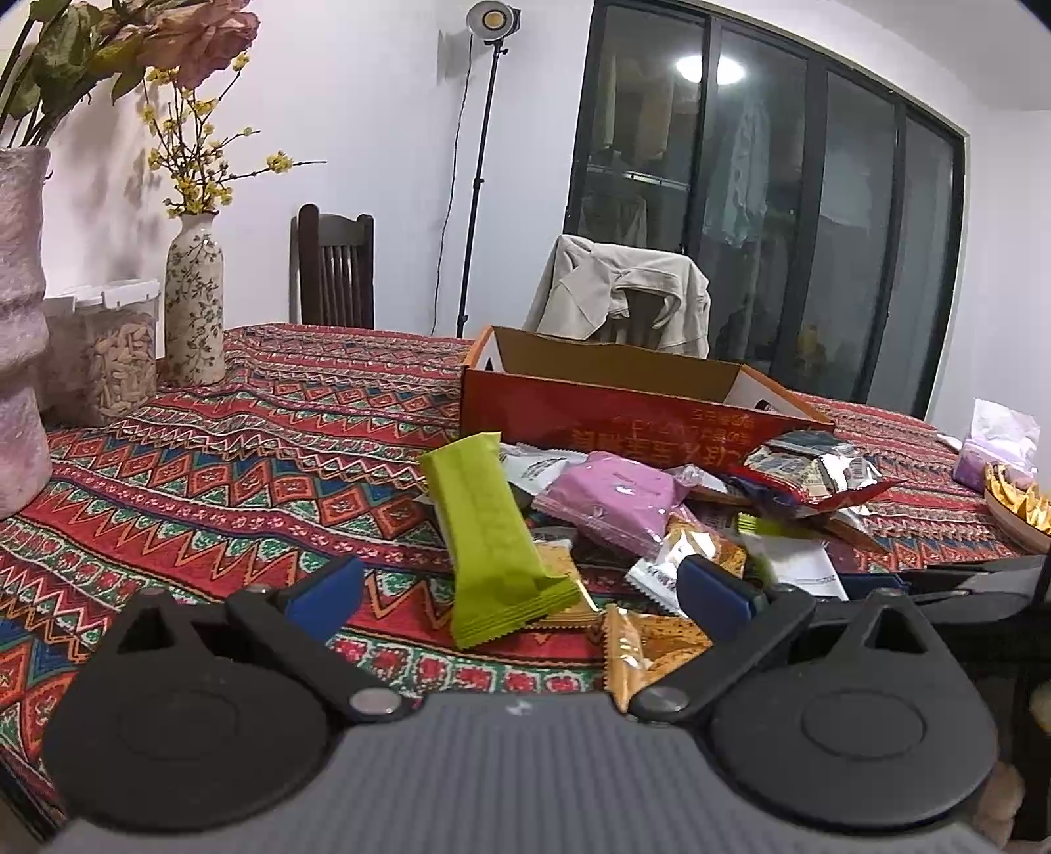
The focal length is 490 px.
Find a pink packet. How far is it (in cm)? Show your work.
Location: (622, 502)
Opposite edges: (562, 473), (667, 523)
Size in pixels = sqrt((667 - 562)^2 + (523 - 473)^2) = 116 px
Physical size: about 6.6 cm
Depth = focal length * physical size / size in pixels = 490 * 6.6 / 116 = 27.9 cm
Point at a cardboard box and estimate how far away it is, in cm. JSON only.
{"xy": [665, 410], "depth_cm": 36.7}
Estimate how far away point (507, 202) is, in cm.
182.1
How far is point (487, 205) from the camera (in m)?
1.801
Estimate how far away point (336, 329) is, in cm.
78.2
